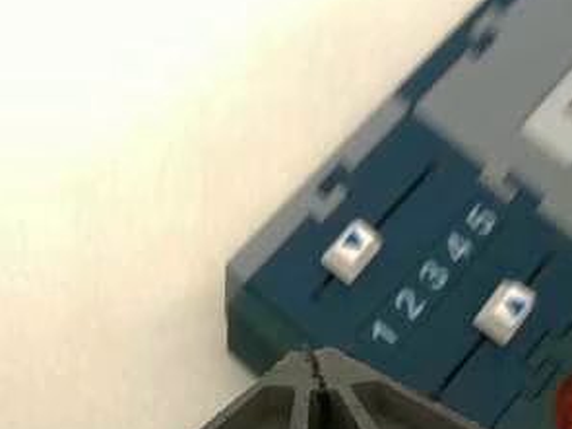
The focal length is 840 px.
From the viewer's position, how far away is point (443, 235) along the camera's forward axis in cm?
32.2

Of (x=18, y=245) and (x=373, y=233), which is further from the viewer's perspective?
(x=18, y=245)

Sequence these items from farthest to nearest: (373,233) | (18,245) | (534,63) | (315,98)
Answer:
1. (315,98)
2. (18,245)
3. (534,63)
4. (373,233)

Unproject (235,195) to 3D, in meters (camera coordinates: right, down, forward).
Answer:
(-0.025, -0.009, 0.418)

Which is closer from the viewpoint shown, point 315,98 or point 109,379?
point 109,379

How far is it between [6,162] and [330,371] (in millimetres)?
328

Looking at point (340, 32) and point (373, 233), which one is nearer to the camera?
point (373, 233)

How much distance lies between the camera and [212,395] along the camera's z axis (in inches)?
14.95

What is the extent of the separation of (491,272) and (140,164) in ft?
0.617

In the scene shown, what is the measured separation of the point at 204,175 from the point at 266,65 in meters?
0.072

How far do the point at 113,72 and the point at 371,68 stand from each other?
0.136 meters

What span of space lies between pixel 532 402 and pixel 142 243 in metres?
0.196

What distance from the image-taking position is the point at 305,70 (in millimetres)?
447

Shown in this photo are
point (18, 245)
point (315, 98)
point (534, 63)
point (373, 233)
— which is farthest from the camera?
point (315, 98)

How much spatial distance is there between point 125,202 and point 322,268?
139 mm

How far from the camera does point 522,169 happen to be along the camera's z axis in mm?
336

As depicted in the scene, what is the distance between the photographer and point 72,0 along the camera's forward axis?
17.87 inches

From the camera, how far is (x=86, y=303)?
1.286ft

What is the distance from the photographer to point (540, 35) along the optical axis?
361 millimetres

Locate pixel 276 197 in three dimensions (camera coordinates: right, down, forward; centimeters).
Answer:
(-0.5, -0.8, 41.9)

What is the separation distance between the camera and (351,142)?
1.096 feet

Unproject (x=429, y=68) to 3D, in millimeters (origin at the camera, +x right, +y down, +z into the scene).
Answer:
(59, -60, 351)

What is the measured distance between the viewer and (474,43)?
1.171 ft
